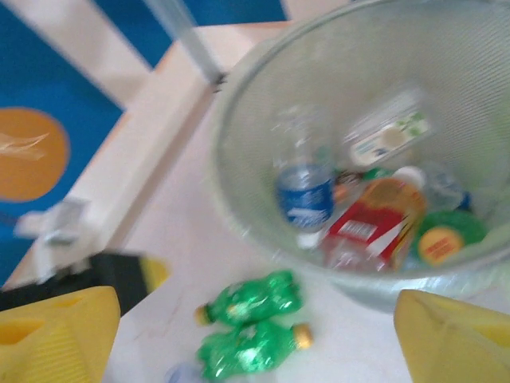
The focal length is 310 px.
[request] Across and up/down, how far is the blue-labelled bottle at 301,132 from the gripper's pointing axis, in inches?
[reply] right 2.0 inches and down 1.1 inches
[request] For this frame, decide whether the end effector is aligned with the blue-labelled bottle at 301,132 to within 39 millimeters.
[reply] no
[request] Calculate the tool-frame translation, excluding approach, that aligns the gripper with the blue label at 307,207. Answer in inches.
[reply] right 2.1 inches and down 3.6 inches
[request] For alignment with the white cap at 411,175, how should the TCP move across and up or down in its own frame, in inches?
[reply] right 5.8 inches and down 1.9 inches
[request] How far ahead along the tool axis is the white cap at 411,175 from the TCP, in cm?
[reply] 20.6 centimeters
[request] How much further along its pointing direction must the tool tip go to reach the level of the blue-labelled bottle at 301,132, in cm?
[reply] 28.6 centimeters
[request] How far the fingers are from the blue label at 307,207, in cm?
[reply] 24.3 centimeters
